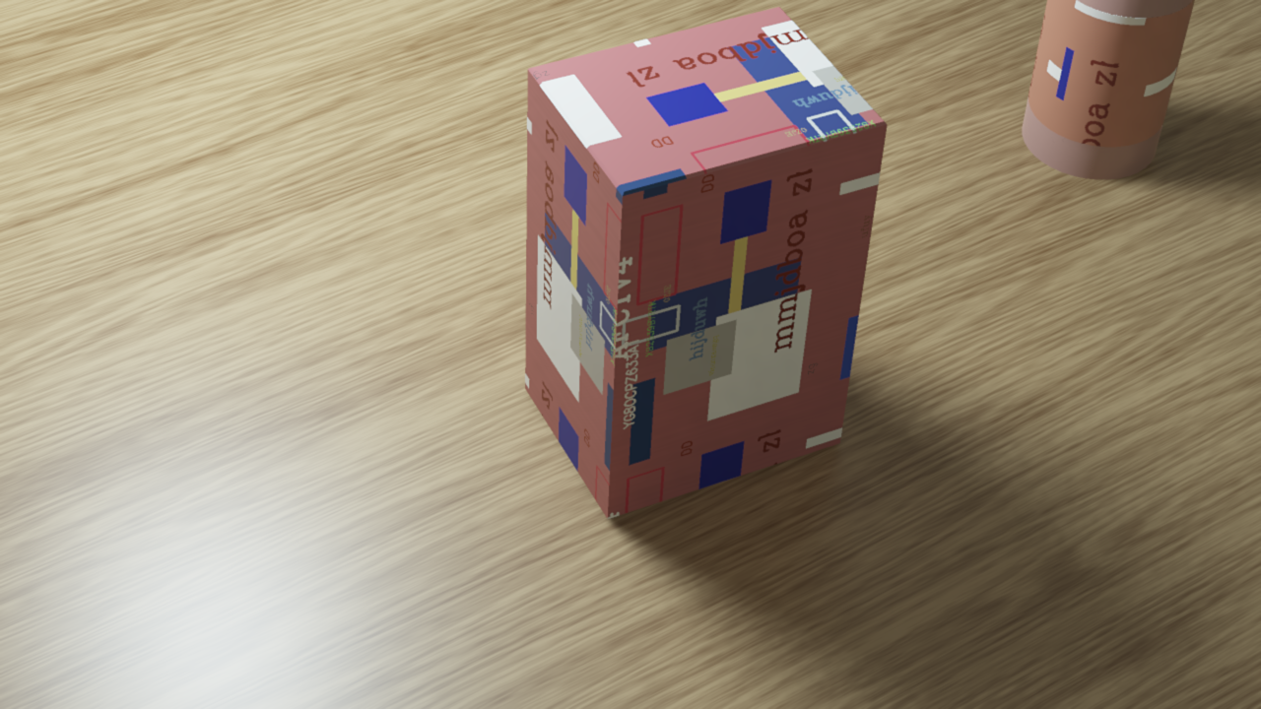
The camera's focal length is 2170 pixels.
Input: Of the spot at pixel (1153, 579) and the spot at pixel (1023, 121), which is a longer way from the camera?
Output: the spot at pixel (1023, 121)
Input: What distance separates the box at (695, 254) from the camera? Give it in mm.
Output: 595 mm
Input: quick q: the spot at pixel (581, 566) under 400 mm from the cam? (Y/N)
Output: N
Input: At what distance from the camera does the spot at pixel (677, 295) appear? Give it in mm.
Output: 603 mm
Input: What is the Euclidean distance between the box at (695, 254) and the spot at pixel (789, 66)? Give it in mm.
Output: 63 mm
